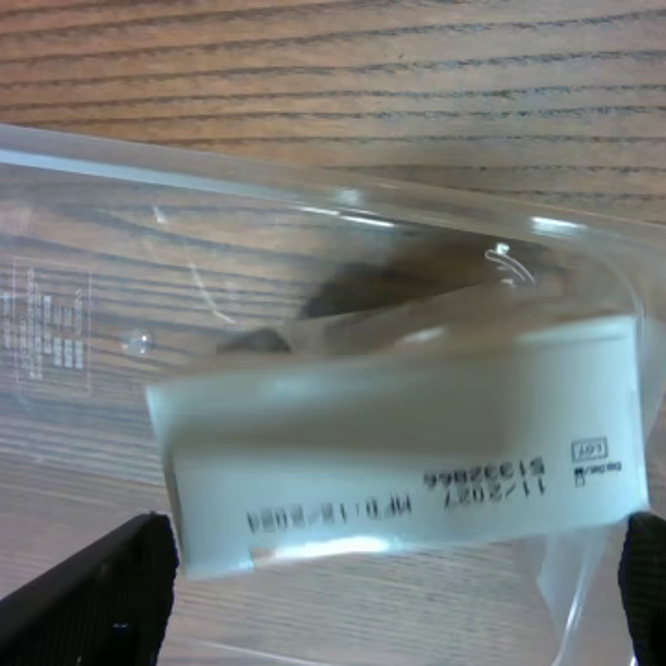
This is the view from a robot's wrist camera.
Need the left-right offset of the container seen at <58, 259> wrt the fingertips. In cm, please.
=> left 12.1
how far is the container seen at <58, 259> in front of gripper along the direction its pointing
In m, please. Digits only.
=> 0.136
